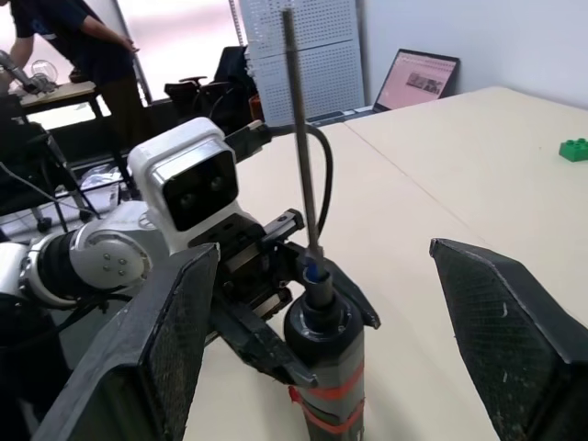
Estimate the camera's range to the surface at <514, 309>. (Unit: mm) It's about 66 millimetres away.
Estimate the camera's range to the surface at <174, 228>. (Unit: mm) It's about 183 millimetres away.
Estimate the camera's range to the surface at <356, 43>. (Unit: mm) It's about 1298 millimetres away.
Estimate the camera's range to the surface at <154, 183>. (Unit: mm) It's about 162 millimetres away.
